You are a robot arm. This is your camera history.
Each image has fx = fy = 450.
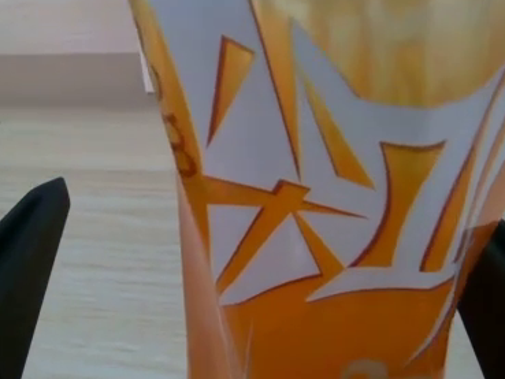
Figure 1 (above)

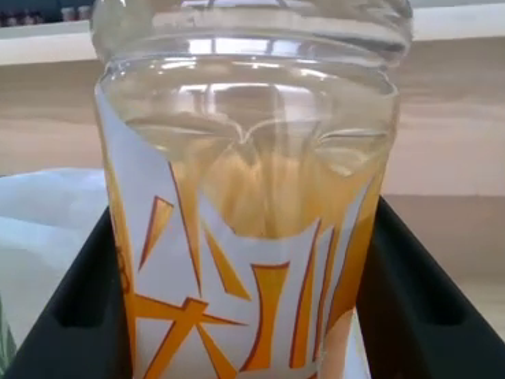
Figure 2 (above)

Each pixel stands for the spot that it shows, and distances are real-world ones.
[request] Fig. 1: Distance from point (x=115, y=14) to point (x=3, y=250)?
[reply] Best guess: 41.3 cm.
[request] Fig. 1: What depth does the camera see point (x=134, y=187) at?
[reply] 26.2 cm.
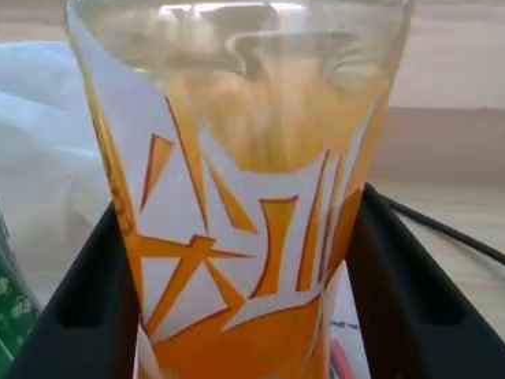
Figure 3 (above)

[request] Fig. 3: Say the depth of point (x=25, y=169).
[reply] Looks like 21.1 cm.
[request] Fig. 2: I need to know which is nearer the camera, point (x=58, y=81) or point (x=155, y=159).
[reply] I'd say point (x=155, y=159).
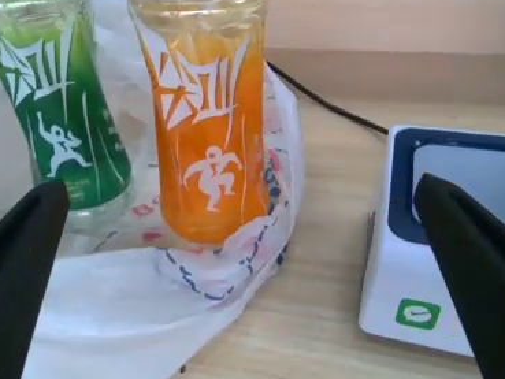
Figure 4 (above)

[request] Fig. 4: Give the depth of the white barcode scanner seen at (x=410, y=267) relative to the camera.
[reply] Roughly 21.6 cm from the viewpoint.
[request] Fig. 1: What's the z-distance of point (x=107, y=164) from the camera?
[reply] Roughly 28.5 cm from the viewpoint.
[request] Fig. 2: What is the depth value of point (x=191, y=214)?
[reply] Somewhere near 7.3 cm.
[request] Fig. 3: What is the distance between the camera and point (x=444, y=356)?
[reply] Around 7.2 cm.
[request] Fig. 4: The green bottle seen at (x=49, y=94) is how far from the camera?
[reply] That's 24.8 cm.
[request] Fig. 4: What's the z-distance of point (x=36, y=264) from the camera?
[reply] Around 9.3 cm.
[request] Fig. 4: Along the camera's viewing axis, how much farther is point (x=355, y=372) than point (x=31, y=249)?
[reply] 13.7 cm behind.
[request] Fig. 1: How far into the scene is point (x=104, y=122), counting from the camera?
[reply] Close to 33.4 cm.
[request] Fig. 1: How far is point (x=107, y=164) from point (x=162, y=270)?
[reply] Straight line: 10.8 cm.
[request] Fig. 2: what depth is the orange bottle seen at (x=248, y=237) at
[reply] Its depth is about 7.4 cm.
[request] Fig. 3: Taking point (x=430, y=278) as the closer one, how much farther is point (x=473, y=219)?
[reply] It's 20.3 cm farther away.
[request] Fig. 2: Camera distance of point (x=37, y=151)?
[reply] The depth is 46.7 cm.
